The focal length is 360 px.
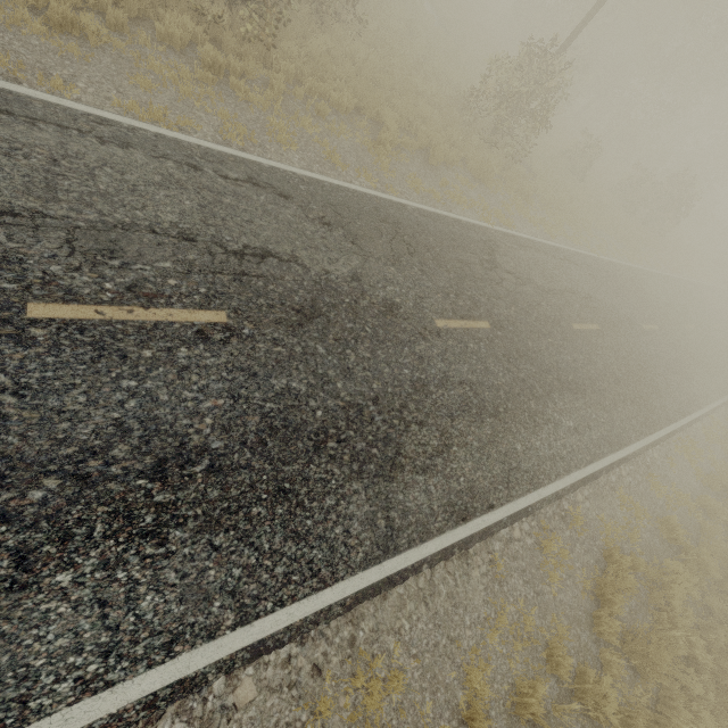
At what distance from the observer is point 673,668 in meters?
6.88

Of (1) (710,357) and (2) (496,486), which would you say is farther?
(1) (710,357)

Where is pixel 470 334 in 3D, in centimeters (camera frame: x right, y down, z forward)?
(227, -62, 776)

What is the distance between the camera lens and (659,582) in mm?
7840

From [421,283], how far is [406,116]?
7.61 m

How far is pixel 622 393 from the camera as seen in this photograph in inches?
418

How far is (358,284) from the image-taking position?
662 centimetres

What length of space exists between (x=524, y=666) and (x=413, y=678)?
2013mm

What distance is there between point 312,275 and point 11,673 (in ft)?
17.7

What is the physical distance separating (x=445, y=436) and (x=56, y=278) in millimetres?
5653

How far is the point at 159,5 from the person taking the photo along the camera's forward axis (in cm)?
806

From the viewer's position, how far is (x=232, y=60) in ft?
25.2

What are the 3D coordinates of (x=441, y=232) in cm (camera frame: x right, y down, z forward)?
(199, -335, 927)

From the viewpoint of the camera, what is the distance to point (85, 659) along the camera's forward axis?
2.98 m

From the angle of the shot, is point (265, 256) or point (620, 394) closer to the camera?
point (265, 256)

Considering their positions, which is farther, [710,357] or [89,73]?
[710,357]

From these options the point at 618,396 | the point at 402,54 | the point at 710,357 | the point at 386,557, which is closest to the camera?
the point at 386,557

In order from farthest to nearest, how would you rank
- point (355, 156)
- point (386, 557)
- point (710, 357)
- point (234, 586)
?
point (710, 357), point (355, 156), point (386, 557), point (234, 586)

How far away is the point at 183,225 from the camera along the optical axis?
524 cm

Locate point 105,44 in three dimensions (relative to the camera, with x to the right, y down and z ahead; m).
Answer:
(-4.55, -5.61, 6.39)

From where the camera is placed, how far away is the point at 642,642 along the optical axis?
6.22 metres

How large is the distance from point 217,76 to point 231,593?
9441 mm
